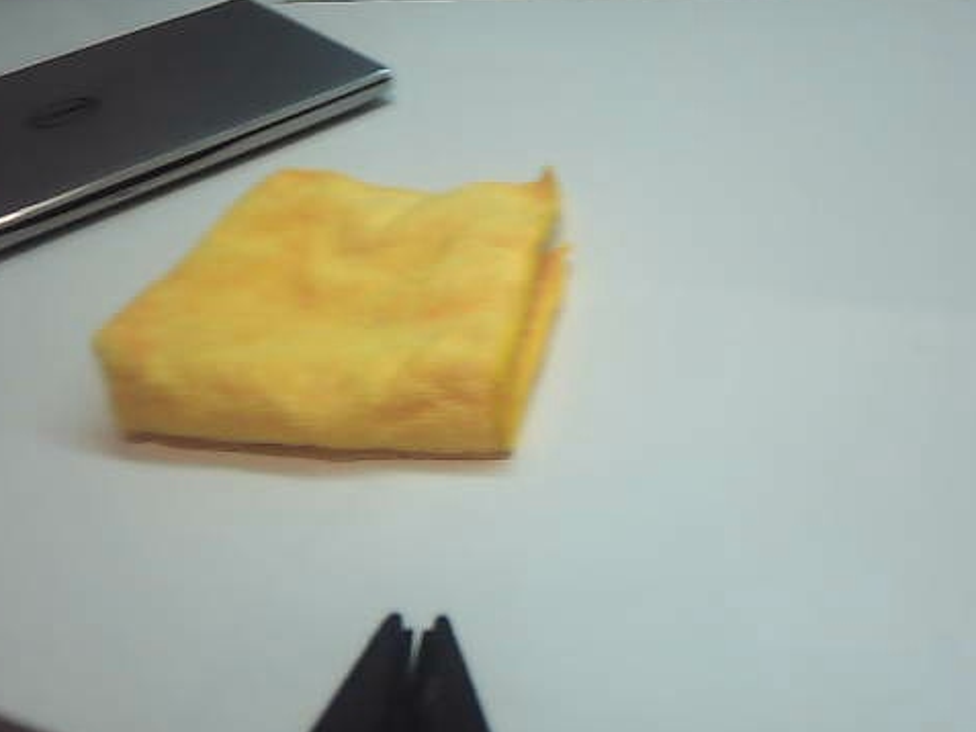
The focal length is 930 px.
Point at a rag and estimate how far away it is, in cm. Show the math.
Pixel: (342, 315)
Opposite edges: (119, 312), (553, 316)
Size in pixels = √((553 − 119)² + (316 − 312)²) = 434 px
True size ≈ 15.8 cm
Distance from the camera = focal length × true size ÷ size in pixels = 930 × 15.8 ÷ 434 = 33.9 cm
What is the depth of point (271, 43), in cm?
60.6
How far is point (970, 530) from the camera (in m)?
0.249
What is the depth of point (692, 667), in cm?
22.9
